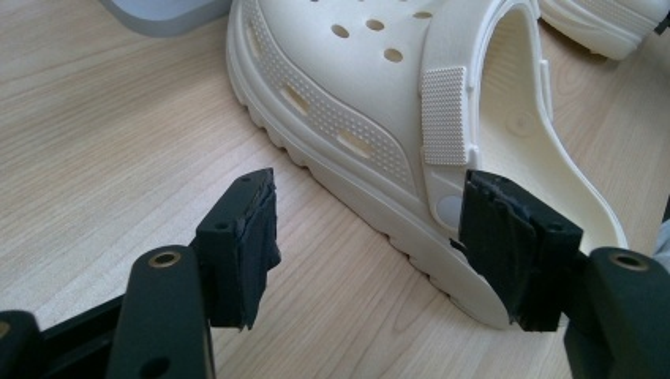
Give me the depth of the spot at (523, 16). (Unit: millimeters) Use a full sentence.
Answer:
Measured from the camera, the spot at (523, 16) is 151 mm away.
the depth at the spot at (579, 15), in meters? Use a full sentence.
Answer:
The depth of the spot at (579, 15) is 0.318 m.
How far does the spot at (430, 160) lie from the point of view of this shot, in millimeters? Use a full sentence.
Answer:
The range from the camera to the spot at (430, 160) is 138 mm.
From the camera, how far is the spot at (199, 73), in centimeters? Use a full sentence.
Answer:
The camera is separated from the spot at (199, 73) by 19.6 cm.
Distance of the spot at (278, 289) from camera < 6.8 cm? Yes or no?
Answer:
no
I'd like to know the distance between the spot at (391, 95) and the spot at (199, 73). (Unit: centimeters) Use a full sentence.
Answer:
Measured in 3D, the distance from the spot at (391, 95) to the spot at (199, 73) is 11.7 cm.
